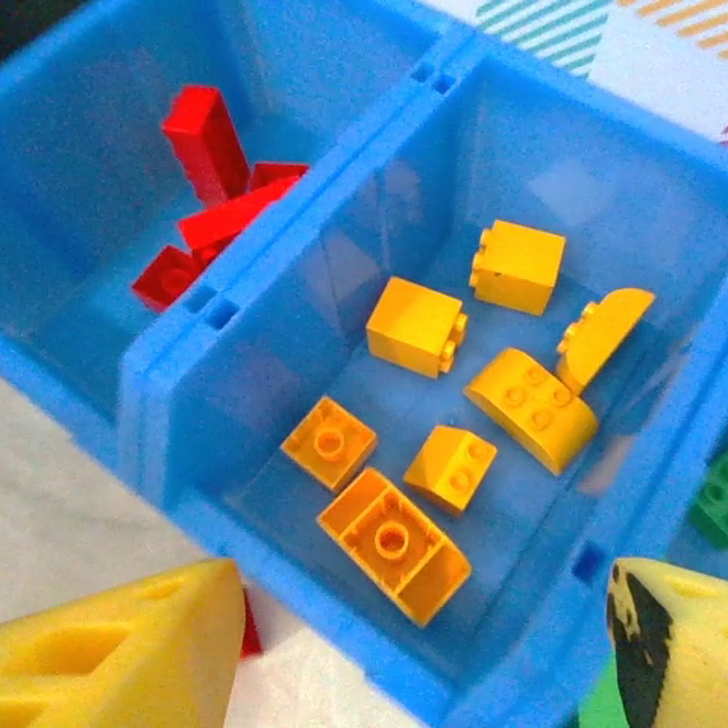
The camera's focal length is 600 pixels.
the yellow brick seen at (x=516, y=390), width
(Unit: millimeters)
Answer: about 35mm
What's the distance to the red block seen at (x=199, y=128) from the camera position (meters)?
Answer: about 0.297m
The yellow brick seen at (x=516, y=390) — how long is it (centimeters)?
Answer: about 6.0cm
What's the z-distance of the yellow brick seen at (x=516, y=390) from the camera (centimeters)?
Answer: about 28.9cm
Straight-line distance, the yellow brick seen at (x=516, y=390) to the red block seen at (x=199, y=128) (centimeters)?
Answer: about 20.5cm
